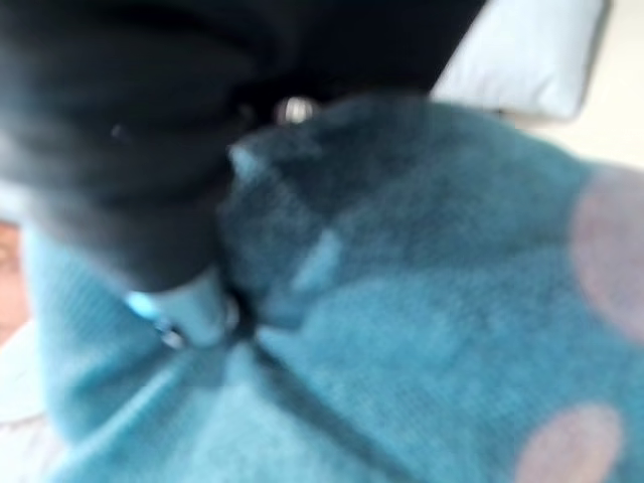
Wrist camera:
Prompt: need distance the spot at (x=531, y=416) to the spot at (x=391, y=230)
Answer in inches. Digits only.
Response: 2

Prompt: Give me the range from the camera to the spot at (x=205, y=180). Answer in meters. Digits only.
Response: 0.06

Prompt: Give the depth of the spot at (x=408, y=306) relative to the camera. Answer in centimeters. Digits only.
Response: 7

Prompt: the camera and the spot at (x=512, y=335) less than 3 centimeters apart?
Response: No.

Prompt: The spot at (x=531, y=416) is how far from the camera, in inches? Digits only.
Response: 3

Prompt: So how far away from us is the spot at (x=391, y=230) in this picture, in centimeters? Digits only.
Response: 7

